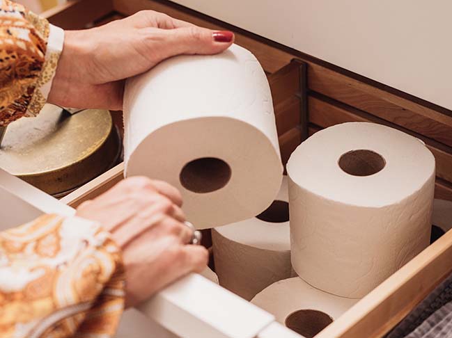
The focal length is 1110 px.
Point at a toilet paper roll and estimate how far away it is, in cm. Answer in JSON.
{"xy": [205, 134], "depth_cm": 73.0}
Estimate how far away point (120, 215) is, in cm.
66.3
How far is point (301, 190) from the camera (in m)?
0.836
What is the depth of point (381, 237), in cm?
82.9
